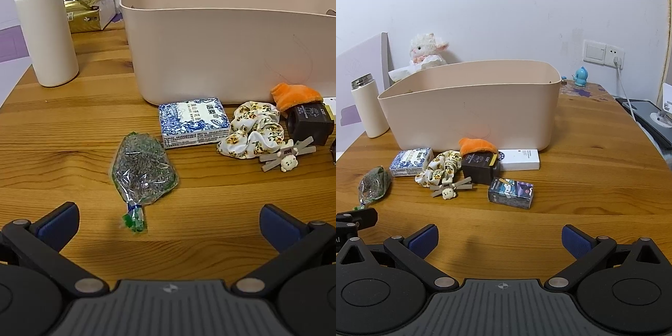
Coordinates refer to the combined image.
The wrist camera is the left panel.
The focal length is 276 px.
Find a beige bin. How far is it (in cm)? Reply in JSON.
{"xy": [247, 47], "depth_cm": 22.8}
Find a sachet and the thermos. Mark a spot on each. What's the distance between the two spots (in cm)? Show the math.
Sachet: pixel (143, 164), depth ~ 20.8 cm
Thermos: pixel (47, 30), depth ~ 28.8 cm
Gap in the image plane ~ 19.7 cm
Depth gap = 28.8 - 20.8 = 8.0 cm
Distance = sqrt(gap in the image plane**2 + depth gap**2) = sqrt(19.7**2 + 8.0**2) = 21.3 cm
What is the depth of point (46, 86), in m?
0.34
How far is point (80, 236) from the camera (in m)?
0.19
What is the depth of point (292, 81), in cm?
25.8
